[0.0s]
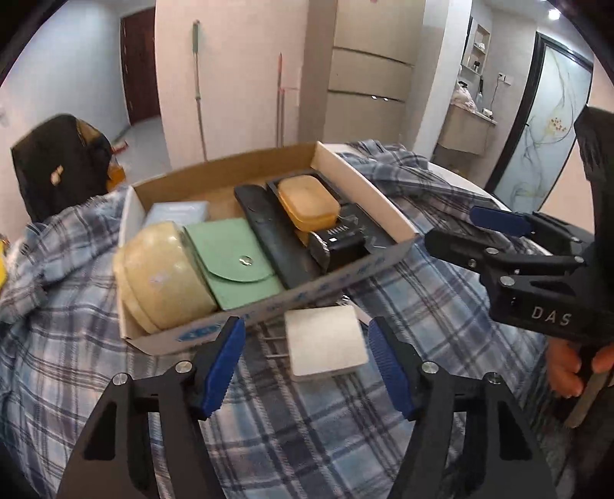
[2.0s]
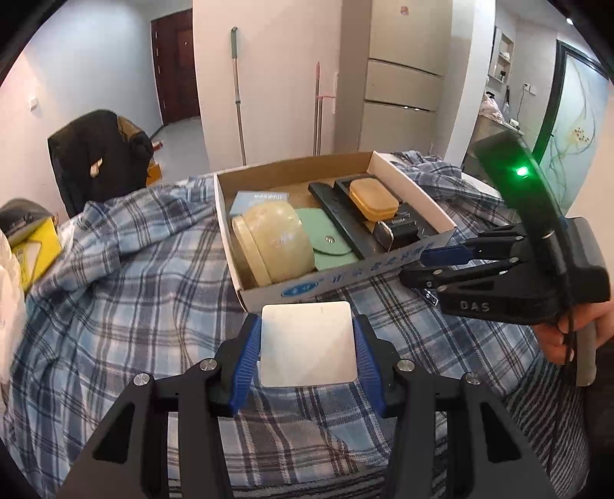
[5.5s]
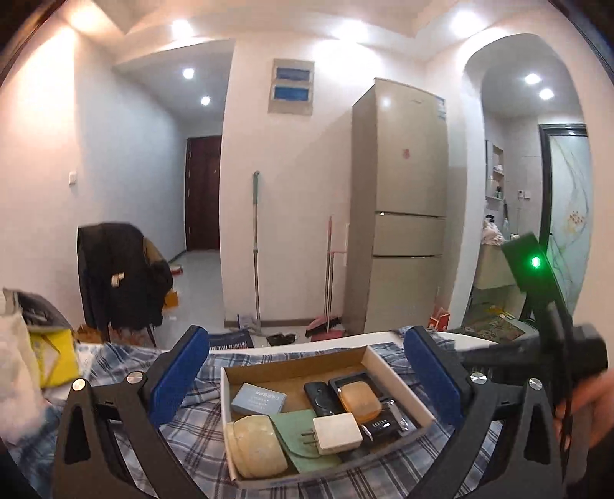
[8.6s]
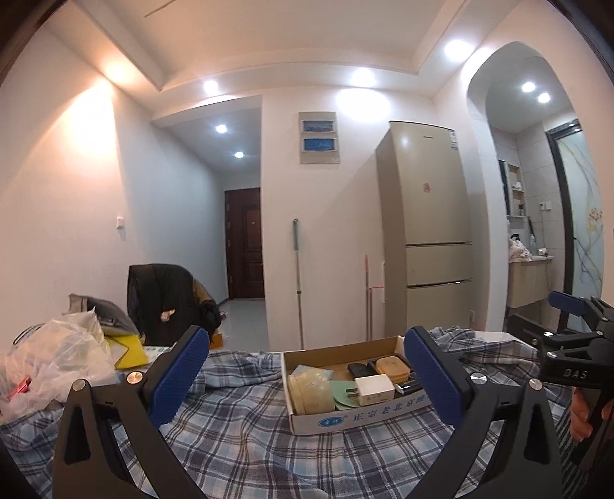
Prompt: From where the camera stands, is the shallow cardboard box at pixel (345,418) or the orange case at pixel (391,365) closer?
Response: shallow cardboard box

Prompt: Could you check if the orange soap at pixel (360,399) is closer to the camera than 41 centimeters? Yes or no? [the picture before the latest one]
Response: yes

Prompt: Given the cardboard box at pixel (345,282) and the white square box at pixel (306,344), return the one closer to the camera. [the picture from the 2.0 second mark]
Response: white square box

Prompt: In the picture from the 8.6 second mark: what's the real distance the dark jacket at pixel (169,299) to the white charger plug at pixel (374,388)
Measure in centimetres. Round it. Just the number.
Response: 141

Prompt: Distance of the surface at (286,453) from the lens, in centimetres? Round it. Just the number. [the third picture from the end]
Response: 12

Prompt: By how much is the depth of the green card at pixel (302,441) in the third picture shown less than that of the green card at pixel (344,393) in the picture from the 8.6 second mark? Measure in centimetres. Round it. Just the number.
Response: 9

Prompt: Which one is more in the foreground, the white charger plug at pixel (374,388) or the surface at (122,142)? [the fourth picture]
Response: white charger plug at pixel (374,388)

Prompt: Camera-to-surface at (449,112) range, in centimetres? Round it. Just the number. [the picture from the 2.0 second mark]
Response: 122

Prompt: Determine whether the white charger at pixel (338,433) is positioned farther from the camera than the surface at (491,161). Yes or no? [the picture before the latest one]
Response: no

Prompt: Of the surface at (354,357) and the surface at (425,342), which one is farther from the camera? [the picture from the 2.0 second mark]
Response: surface at (425,342)

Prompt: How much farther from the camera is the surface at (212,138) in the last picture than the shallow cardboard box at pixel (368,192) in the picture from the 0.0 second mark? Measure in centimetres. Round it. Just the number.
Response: 243

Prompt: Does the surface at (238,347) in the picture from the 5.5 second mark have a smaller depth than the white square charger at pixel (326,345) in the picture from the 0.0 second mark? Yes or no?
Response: no

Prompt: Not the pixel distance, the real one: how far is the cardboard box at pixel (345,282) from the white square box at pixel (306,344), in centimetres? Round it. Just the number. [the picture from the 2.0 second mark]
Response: 11

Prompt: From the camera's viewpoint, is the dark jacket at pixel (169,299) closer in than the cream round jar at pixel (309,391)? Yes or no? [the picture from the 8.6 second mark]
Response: no

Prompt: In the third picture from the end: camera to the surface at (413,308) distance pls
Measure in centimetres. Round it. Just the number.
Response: 20

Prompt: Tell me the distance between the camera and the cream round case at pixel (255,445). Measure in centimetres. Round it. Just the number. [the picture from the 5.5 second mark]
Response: 16

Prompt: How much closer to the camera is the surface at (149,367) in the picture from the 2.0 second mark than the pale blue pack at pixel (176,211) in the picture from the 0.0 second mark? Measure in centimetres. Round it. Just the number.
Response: 5

